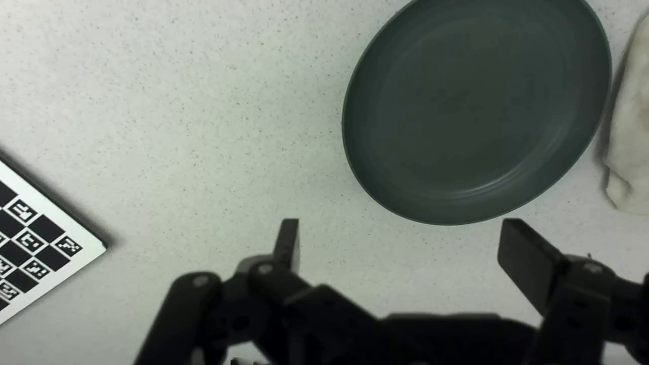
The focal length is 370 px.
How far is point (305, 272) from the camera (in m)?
0.500
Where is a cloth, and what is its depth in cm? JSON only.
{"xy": [627, 156], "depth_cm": 42.2}
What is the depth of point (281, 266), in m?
0.117
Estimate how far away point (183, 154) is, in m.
0.407
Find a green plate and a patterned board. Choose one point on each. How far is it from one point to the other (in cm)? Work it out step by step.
Green plate: at (480, 81), depth ≈ 37.0 cm
Patterned board: at (48, 245), depth ≈ 43.9 cm
Difference across the image ≈ 51.2 cm
Depth difference = 43.9 - 37.0 = 6.9 cm
Straight-line distance = √(difference across the image² + depth difference²) = √(51.2² + 6.9²) = 51.7 cm
